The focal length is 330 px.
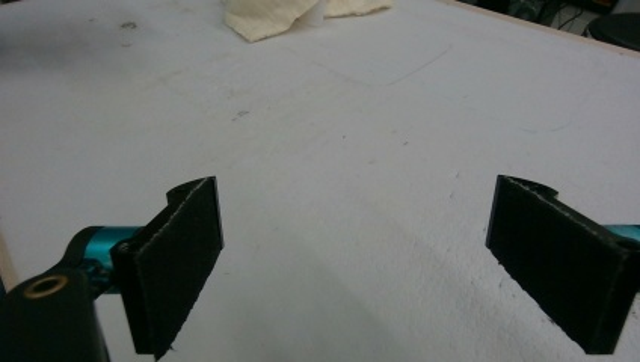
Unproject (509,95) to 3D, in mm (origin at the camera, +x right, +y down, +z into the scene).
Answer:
(162, -73, 279)

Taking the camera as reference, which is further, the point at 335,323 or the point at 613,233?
the point at 335,323

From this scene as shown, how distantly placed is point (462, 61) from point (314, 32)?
16.0 cm

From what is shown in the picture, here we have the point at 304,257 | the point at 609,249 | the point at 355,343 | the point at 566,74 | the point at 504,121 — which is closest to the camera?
the point at 609,249

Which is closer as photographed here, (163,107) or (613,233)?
(613,233)

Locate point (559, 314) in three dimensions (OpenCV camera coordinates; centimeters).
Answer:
(5.5, 3.1, 7.4)

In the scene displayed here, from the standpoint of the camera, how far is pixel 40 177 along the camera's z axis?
0.692ft

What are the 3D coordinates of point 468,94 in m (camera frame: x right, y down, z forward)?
(0.128, -0.074, 0.280)

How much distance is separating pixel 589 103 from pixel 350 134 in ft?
0.678

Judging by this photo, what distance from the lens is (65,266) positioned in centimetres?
6.6

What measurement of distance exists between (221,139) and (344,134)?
0.089 meters

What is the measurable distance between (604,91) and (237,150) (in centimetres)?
31.6

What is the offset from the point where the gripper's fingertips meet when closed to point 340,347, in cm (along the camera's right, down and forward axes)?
(0.0, 6.5, 2.8)

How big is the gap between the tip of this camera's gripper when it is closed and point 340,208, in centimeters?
8.1

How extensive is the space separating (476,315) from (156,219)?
0.469 feet

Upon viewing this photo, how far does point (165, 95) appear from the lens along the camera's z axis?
0.907ft

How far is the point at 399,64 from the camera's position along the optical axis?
0.315 meters

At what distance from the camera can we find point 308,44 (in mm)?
344

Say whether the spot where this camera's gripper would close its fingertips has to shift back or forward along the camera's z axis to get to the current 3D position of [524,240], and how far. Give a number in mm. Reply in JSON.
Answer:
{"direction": "back", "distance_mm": 29}

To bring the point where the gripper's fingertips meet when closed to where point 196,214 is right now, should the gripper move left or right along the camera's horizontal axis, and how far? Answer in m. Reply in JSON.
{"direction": "left", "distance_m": 0.041}

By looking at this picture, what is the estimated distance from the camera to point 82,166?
218 millimetres

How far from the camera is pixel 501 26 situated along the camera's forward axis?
382 mm

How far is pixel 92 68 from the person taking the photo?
30.9cm

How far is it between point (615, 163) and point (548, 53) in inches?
6.62

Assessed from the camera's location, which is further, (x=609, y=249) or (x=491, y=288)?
(x=491, y=288)

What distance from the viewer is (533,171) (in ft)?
0.708

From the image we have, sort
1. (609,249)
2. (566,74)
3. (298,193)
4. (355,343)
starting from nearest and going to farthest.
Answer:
(609,249), (355,343), (298,193), (566,74)
